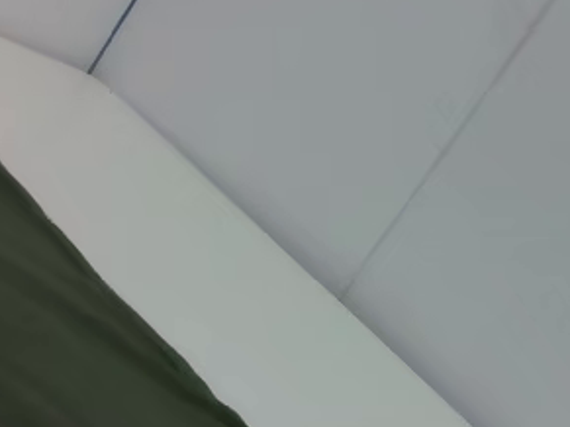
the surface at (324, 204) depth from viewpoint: 1107 mm.
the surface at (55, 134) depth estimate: 982 mm.
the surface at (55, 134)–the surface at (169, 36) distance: 276 mm.
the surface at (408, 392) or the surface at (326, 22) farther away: The surface at (326, 22).
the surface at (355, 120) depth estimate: 1099 mm.
